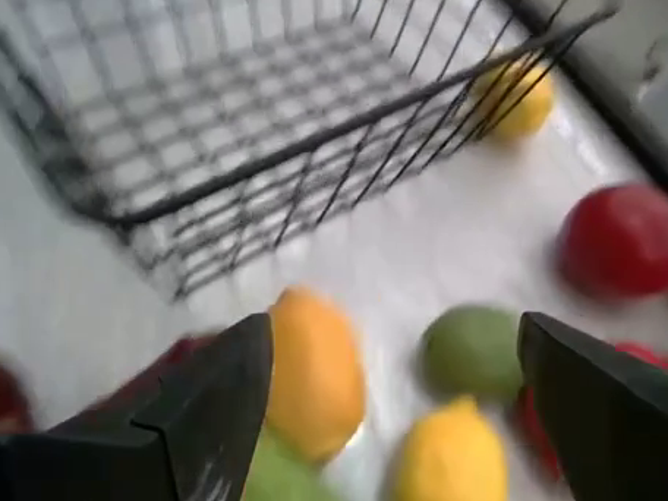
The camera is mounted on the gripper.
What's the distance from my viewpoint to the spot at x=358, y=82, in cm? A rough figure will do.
About 38 centimetres from the camera.
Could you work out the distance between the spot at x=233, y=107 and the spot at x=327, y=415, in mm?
They're about 236 millimetres apart.
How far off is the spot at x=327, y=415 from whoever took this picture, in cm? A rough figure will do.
Estimated at 21 centimetres.
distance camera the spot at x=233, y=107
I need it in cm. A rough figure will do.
The spot at x=233, y=107 sits about 35 centimetres away.
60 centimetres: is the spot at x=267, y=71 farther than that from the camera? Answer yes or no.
No.
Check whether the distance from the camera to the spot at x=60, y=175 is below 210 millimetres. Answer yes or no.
No.
